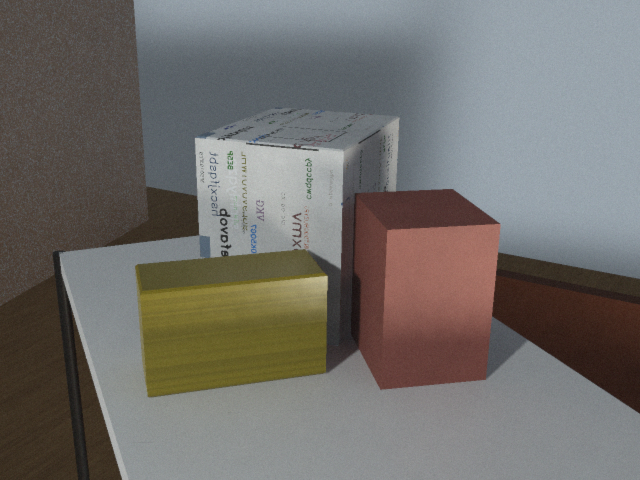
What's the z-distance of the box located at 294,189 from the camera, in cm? Approximately 35.0 cm.
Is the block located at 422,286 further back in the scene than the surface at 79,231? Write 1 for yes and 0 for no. 0
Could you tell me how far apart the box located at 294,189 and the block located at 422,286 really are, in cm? About 7.8 cm, straight-line.
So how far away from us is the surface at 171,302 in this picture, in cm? It's about 30.9 cm away.
